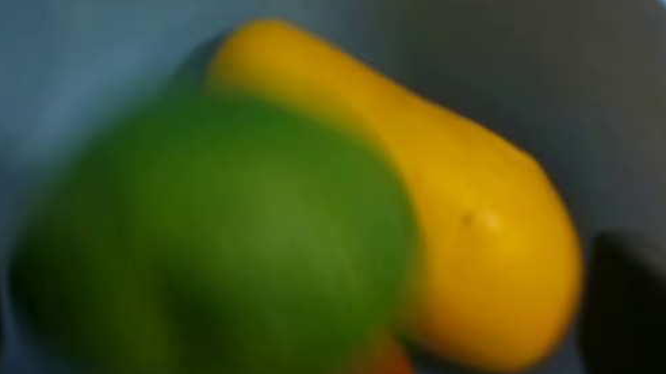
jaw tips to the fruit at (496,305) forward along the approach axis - 3 cm
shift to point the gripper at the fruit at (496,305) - Right by 4 cm / down by 3 cm
